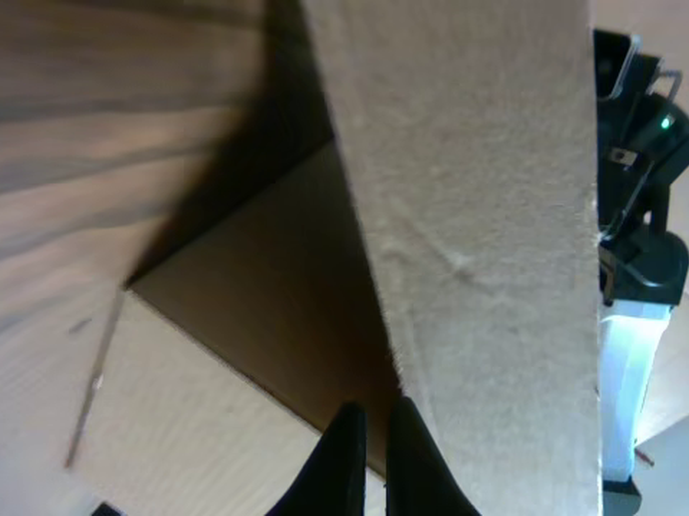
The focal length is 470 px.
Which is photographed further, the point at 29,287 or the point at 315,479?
the point at 29,287

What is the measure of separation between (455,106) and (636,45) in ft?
0.941

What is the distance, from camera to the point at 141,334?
12.5cm

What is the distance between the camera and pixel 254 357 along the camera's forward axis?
0.389 feet

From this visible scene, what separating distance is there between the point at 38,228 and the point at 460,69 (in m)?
0.072

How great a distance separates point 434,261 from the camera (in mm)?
92

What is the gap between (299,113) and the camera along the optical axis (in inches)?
6.12

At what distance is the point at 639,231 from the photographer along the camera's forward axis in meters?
0.360

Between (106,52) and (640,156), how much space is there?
33.5cm

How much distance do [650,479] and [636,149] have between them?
3543mm

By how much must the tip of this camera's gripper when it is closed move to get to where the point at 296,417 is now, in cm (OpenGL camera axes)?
(-1.6, -0.5, -2.0)

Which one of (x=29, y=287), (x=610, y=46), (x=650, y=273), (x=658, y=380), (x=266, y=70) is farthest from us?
(x=658, y=380)

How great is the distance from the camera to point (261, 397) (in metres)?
0.116

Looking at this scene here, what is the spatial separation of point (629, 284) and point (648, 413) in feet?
2.299

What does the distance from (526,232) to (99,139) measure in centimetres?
7.5

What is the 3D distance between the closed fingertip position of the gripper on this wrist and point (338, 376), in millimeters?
30

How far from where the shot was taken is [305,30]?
0.115m

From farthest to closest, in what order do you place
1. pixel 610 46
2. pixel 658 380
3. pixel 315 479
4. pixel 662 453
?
pixel 662 453, pixel 658 380, pixel 610 46, pixel 315 479

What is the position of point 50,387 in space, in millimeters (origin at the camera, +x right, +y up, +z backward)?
(-76, -34, -124)

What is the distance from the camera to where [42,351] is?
0.105 meters

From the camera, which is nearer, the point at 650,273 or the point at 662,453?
the point at 650,273

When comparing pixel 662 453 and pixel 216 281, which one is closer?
pixel 216 281

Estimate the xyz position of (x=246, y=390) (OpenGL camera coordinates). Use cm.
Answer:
(-2.4, -3.3, -11.7)

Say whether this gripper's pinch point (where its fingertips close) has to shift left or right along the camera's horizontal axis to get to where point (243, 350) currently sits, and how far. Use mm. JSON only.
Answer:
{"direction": "left", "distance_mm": 30}

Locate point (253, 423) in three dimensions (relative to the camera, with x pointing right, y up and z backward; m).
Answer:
(-0.024, -0.043, -0.123)

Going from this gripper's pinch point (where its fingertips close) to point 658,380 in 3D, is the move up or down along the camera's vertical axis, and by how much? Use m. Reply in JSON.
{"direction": "down", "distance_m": 0.205}

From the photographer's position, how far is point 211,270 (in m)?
0.132
